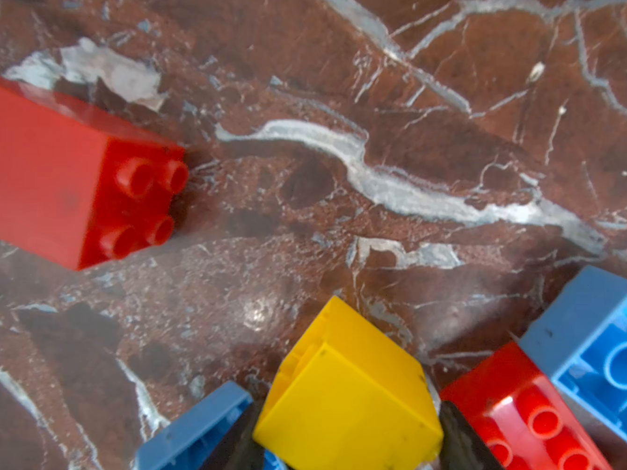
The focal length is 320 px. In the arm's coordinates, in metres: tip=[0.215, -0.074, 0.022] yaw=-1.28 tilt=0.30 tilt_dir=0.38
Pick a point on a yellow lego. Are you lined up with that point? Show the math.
Yellow lego: at (347, 421)
Spot straight below the gripper: (347, 423)
Gap right in the image: about 0.000 m
Gap up in the image: about 0.010 m
Image right, in the arm's axes = (cos(yaw), sin(yaw)) = (cos(-1.28), sin(-1.28)) = (0.287, -0.958)
Image up, in the arm's axes = (-sin(yaw), cos(yaw)) = (0.958, 0.287)
Move = gap right * image right + gap up * image up = 0.000 * (0.287, -0.958) + 0.010 * (0.958, 0.287) = (0.010, 0.003) m
Goal = tip + move = (0.215, -0.074) + (0.010, 0.003) = (0.225, -0.071) m
Length of the move = sqrt(0.010^2 + 0.003^2) = 0.010 m
Lined up (within 0.02 m)? 0.010 < 0.02, so yes
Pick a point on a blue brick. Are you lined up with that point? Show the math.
Blue brick: at (621, 355)
Spot straight below the gripper: (347, 423)
Gap right in the image: about 0.075 m
Gap up in the image: about 0.023 m
Image right, in the arm's axes = (cos(yaw), sin(yaw)) = (cos(-1.28), sin(-1.28)) = (0.287, -0.958)
Image up, in the arm's axes = (-sin(yaw), cos(yaw)) = (0.958, 0.287)
Move = gap right * image right + gap up * image up = 0.075 * (0.287, -0.958) + 0.023 * (0.958, 0.287) = (0.044, -0.065) m
Goal = tip + move = (0.215, -0.074) + (0.044, -0.065) = (0.259, -0.139) m
Length of the move = sqrt(0.044^2 + (-0.065)^2) = 0.078 m
Lined up (within 0.02 m)? 0.078 >= 0.02, so no
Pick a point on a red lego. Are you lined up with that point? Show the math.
Red lego: at (44, 171)
Spot straight below the gripper: (347, 423)
Gap right in the image: about -0.068 m
Gap up in the image: about 0.068 m
Image right, in the arm's axes = (cos(yaw), sin(yaw)) = (cos(-1.28), sin(-1.28)) = (0.287, -0.958)
Image up, in the arm's axes = (-sin(yaw), cos(yaw)) = (0.958, 0.287)
Move = gap right * image right + gap up * image up = -0.068 * (0.287, -0.958) + 0.068 * (0.958, 0.287) = (0.046, 0.085) m
Goal = tip + move = (0.215, -0.074) + (0.046, 0.085) = (0.261, 0.011) m
Length of the move = sqrt(0.046^2 + 0.085^2) = 0.097 m
Lined up (within 0.02 m)? 0.097 >= 0.02, so no
